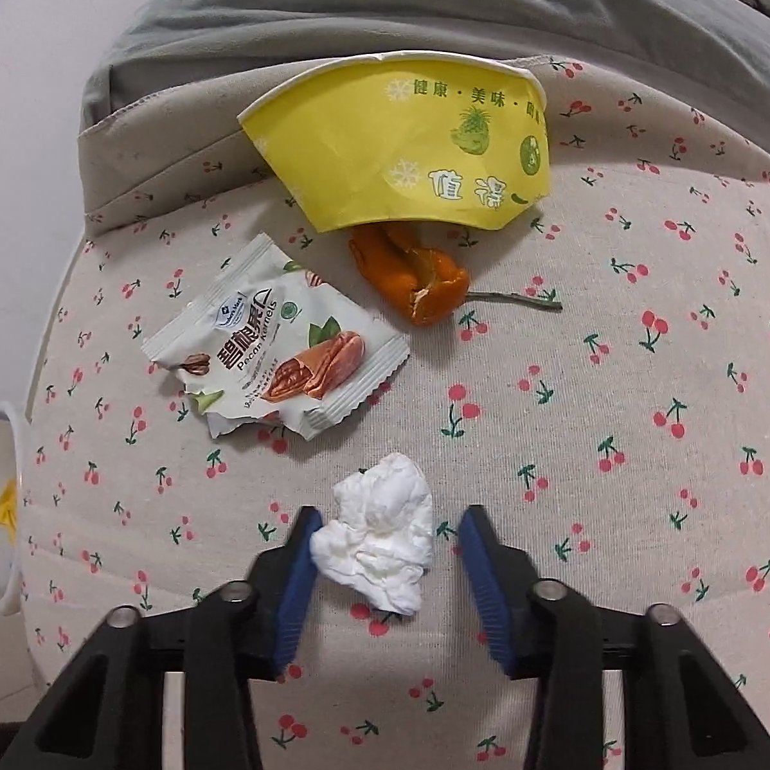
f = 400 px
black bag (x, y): Not visible.
pecan snack wrapper position in the image: column 276, row 350
width across the crumpled white tissue at column 378, row 543: 3.0 centimeters.
cherry-print sheet pixel: column 648, row 447
orange peel position in the image: column 411, row 273
